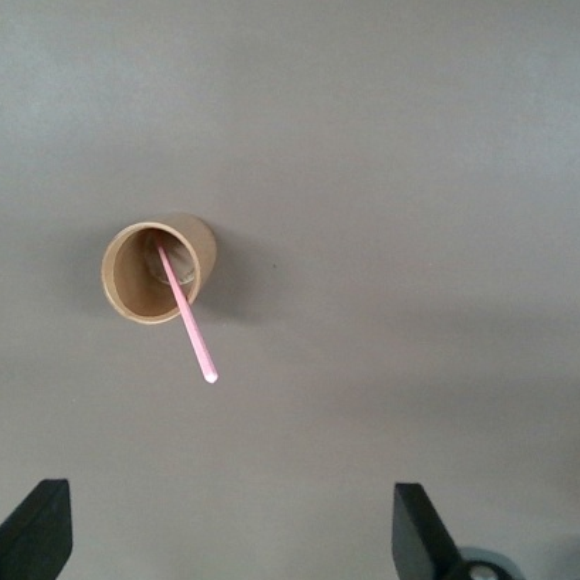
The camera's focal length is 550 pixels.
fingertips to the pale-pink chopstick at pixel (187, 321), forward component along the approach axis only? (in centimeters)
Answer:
25.9
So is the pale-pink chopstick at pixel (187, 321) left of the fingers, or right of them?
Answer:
left
